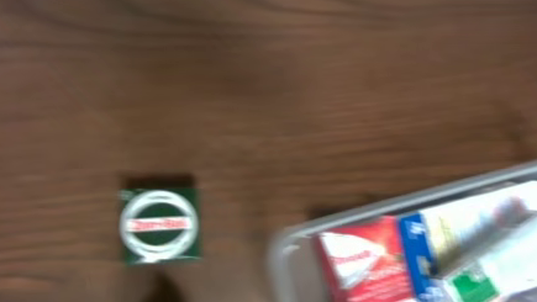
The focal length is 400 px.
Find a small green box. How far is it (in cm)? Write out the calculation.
Position in the image: (161, 218)
Endpoints: (120, 227), (199, 224)
Size in the image = √((199 − 120)² + (227 − 224)²) = 79 px
Real size ≈ 6.2 cm
Distance = focal length × real size ÷ size in the image = 400 × 6.2 ÷ 79 = 31.4 cm
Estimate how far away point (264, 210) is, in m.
0.375
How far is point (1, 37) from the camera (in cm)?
34.7
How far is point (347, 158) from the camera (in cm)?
40.0
